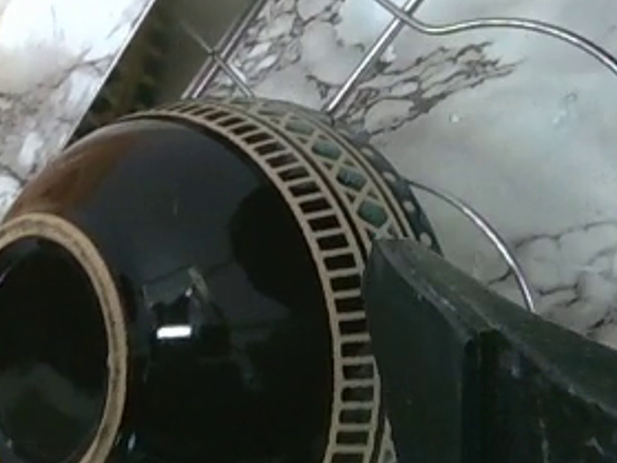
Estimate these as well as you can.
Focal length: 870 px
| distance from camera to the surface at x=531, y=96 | 22.1 centimeters |
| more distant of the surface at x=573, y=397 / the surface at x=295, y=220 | the surface at x=295, y=220 |
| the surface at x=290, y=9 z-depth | 26.6 centimeters |
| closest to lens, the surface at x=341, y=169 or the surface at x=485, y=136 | the surface at x=341, y=169 |
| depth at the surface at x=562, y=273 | 21.6 centimeters |
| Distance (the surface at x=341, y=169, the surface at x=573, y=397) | 8.8 centimeters |
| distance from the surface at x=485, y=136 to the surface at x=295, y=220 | 8.9 centimeters |
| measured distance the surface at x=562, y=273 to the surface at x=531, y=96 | 4.3 centimeters |
